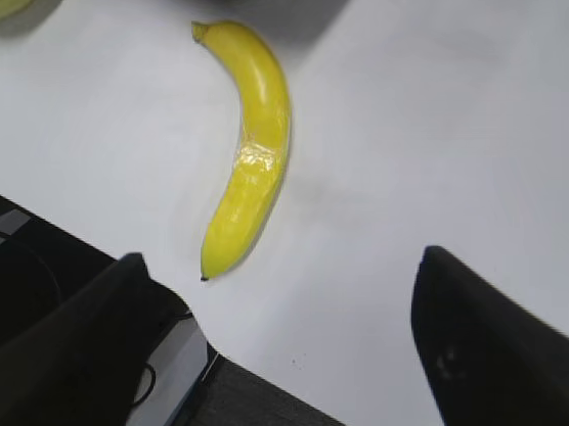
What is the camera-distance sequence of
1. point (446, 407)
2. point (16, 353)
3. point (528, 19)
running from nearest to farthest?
point (16, 353) < point (446, 407) < point (528, 19)

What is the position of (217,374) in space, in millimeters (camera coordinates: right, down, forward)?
(-160, 385, 1227)

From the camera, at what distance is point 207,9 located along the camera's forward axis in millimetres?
355

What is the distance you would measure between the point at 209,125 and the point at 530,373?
31.2 cm

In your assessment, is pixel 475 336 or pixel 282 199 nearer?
pixel 475 336

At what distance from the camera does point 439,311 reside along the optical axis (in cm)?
10.5

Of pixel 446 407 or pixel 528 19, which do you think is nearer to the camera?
pixel 446 407

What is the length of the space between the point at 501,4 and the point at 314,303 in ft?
0.830

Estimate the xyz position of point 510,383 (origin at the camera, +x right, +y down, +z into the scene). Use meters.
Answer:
(0.034, 0.026, 0.078)

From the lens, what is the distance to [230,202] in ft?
1.097

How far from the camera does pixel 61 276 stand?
2.129 feet

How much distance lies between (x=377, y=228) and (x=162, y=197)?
0.513 ft

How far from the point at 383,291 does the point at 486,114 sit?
14.7cm

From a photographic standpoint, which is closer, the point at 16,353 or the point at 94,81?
the point at 16,353

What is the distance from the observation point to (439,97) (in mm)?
356

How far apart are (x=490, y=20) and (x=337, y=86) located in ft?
0.389

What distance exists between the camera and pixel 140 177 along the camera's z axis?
1.189 feet

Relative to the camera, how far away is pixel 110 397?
0.097 meters

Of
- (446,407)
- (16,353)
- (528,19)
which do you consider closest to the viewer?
(16,353)

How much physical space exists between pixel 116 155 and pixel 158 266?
0.085 metres

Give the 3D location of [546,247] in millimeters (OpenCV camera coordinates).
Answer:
(188, 25, 361)

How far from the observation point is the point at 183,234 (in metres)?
0.365

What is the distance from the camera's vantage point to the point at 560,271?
14.24 inches
